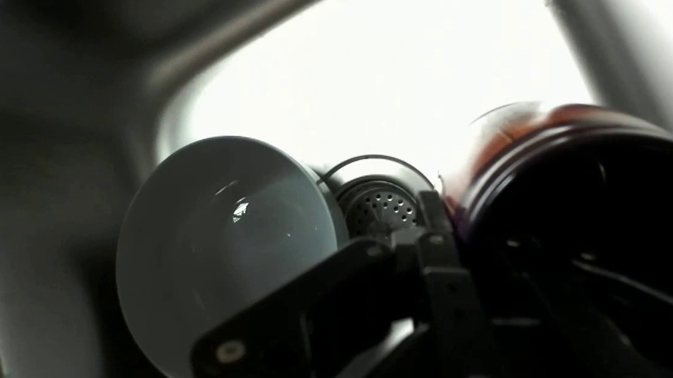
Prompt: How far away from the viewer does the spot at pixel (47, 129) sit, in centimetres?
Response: Approximately 37.9 cm.

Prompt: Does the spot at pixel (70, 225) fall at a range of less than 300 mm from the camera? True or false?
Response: False.

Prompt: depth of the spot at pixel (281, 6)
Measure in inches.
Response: Looks like 15.4 in.

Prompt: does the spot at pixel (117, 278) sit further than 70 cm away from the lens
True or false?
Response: False.

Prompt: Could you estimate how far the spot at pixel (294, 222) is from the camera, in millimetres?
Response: Its depth is about 379 mm.

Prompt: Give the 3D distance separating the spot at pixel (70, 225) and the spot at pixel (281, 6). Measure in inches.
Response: I get 9.9 in.

